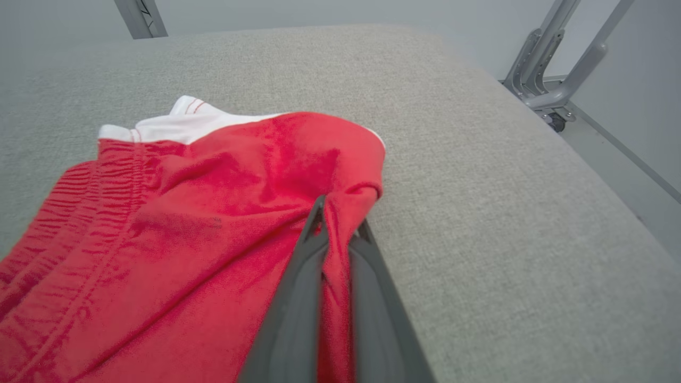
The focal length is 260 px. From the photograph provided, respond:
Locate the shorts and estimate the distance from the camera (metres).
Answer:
[175, 229], 0.120 metres

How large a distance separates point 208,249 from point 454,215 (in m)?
0.13

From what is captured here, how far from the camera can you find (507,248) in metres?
0.14

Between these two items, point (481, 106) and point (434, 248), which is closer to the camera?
point (434, 248)

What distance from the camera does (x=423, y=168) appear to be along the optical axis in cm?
17.4

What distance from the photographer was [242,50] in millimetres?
263

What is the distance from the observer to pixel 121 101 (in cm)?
19.7

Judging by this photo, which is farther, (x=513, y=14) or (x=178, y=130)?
(x=513, y=14)

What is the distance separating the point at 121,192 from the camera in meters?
0.13

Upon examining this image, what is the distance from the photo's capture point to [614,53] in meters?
0.58

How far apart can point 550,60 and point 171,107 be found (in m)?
0.95

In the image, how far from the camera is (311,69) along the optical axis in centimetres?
24.3

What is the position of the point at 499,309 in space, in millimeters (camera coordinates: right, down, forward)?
(77, 59, 123)

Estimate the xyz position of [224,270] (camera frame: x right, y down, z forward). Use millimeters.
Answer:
(-51, 37, 115)

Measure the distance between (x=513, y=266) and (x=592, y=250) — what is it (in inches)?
2.24

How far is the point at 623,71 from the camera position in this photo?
0.56 meters

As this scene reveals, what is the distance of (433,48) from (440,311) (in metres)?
0.29

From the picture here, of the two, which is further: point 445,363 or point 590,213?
point 590,213
